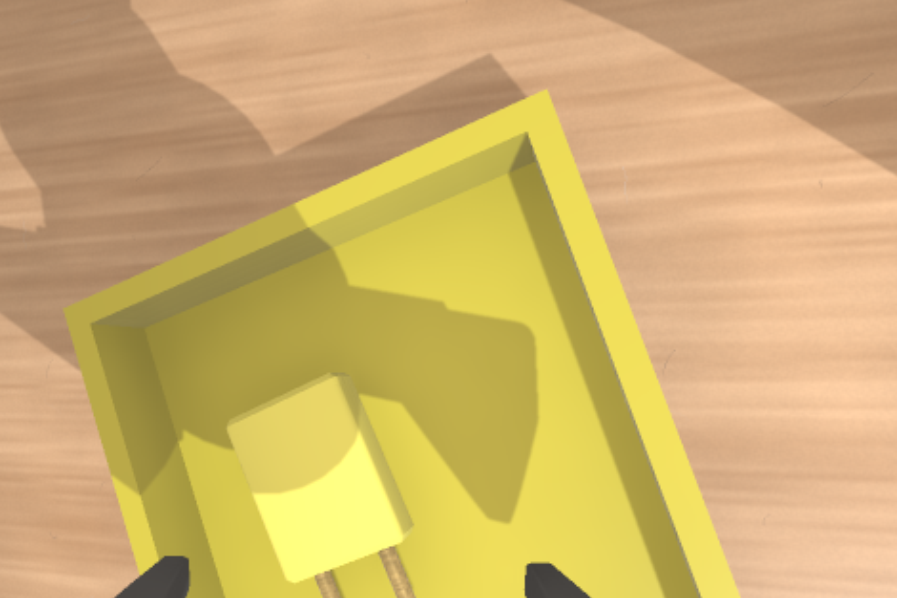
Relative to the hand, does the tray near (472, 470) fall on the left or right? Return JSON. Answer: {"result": "right"}
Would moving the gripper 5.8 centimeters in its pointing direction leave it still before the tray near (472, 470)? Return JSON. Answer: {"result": false}
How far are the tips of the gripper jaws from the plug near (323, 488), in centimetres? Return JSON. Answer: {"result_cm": 2.8}
